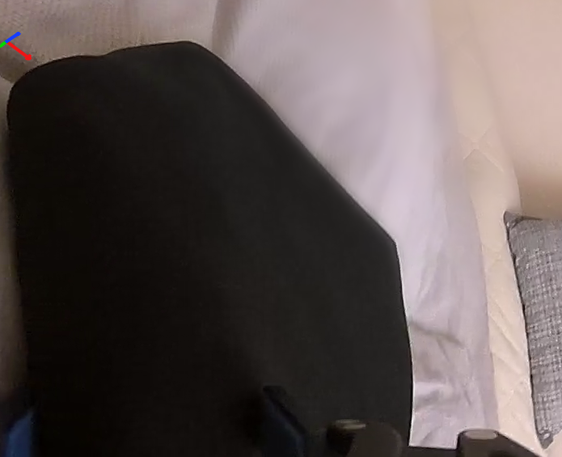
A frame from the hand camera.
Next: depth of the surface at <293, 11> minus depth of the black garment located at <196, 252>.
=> 19.7 cm
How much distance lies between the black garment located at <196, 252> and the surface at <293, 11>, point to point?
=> 24.2 cm
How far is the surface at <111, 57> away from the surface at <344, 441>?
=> 12.0 cm
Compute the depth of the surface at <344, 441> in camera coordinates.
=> 10.3 cm
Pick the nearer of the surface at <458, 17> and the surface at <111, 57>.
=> The surface at <111, 57>
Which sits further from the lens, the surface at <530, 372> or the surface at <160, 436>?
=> The surface at <530, 372>
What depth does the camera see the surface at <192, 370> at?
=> 14.2 cm
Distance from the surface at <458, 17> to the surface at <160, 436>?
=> 123.2 cm
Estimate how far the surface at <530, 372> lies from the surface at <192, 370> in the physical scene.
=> 97.3 cm
